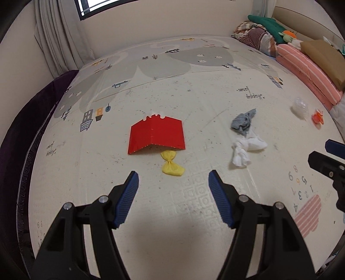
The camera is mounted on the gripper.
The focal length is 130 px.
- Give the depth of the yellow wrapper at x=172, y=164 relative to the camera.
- 28.3 cm
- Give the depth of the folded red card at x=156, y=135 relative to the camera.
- 29.0 cm
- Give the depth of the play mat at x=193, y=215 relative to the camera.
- 22.5 cm
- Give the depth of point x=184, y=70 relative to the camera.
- 49.7 cm
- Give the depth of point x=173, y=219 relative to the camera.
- 22.4 cm
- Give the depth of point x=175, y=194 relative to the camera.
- 25.3 cm
